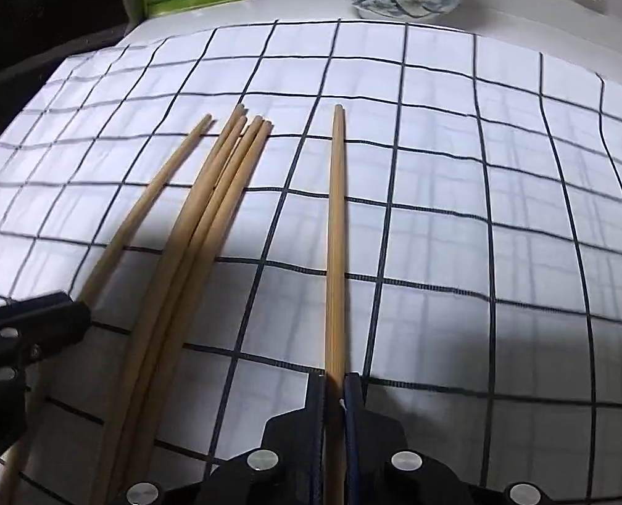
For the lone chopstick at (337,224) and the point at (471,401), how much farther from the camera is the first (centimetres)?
4.3cm
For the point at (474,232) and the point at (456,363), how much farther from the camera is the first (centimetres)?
3.0cm
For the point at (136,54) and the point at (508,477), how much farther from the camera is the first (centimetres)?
16.5cm
